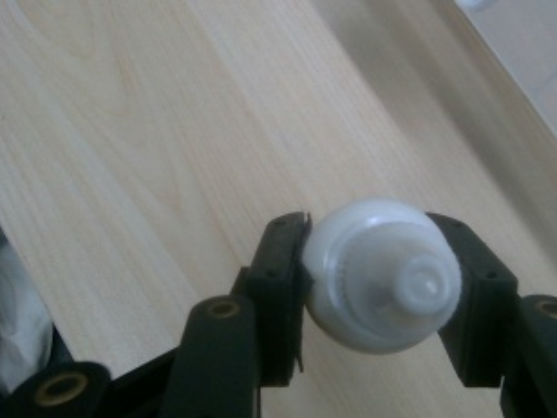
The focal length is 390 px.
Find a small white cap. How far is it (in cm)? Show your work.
Position in the image: (378, 257)
Edges: (309, 311), (445, 243)
Size in the image = √((445 - 309)² + (311 - 243)²) = 152 px
Actual size ≈ 3.1 cm
Depth = focal length · actual size / size in the image = 390 · 3.1 / 152 = 8.0 cm
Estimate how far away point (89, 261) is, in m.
0.155
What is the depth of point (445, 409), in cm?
15.7
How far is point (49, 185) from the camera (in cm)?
15.7
